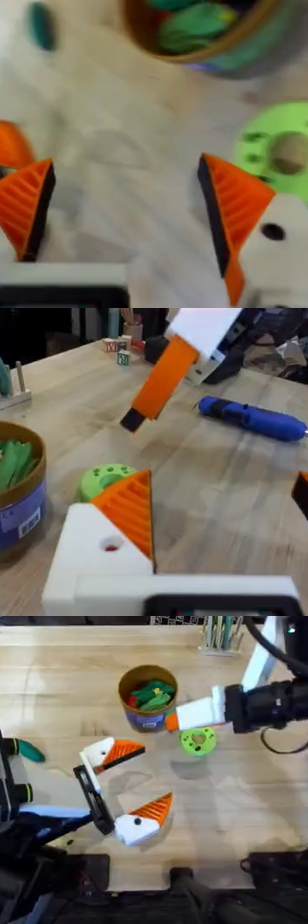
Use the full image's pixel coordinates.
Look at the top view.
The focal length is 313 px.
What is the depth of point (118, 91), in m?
0.403
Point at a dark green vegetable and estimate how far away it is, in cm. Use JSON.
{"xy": [42, 25], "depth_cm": 49.0}
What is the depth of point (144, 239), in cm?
36.6
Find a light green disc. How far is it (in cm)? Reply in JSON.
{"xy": [297, 150], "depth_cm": 26.8}
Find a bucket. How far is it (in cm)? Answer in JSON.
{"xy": [208, 34], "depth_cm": 23.1}
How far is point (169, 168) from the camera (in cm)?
35.0
